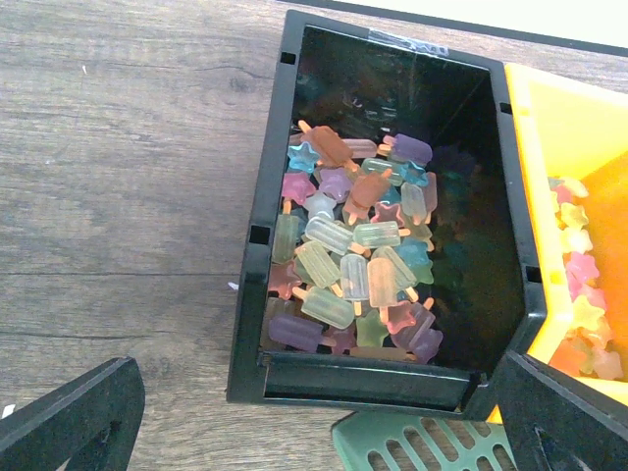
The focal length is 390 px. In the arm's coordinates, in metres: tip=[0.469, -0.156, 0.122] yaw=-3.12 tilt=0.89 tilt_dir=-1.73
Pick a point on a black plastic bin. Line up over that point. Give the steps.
Black plastic bin: pixel (445, 98)
Where the gripper would land: (283, 394)
Offset right in the picture ~ 0.084 m
Offset up in the picture ~ 0.154 m
Picture right, in the arm's axes = (cos(yaw), sin(yaw)) = (cos(-3.12), sin(-3.12)) = (-1.000, -0.022)
Picture up, in the arm's axes = (-sin(yaw), cos(yaw)) = (0.022, -1.000)
Move = offset right * picture right + offset up * picture up = 0.084 * (-1.000, -0.022) + 0.154 * (0.022, -1.000) = (-0.081, -0.156) m
Target = tip + move = (0.469, -0.156) + (-0.081, -0.156) = (0.388, -0.312) m
Length of the move = sqrt((-0.081)**2 + (-0.156)**2) = 0.176 m
Lined up already (within 0.02 m)? 0.176 >= 0.02, so no
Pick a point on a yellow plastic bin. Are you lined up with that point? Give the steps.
Yellow plastic bin: pixel (570, 122)
Where the gripper would land: (283, 394)
Offset right in the picture ~ 0.163 m
Offset up in the picture ~ 0.149 m
Picture right, in the arm's axes = (cos(yaw), sin(yaw)) = (cos(-3.12), sin(-3.12)) = (-1.000, -0.022)
Picture up, in the arm's axes = (-sin(yaw), cos(yaw)) = (0.022, -1.000)
Move = offset right * picture right + offset up * picture up = 0.163 * (-1.000, -0.022) + 0.149 * (0.022, -1.000) = (-0.160, -0.153) m
Target = tip + move = (0.469, -0.156) + (-0.160, -0.153) = (0.309, -0.309) m
Length of the move = sqrt((-0.160)**2 + (-0.153)**2) = 0.221 m
Lined up (within 0.02 m)? 0.221 >= 0.02, so no
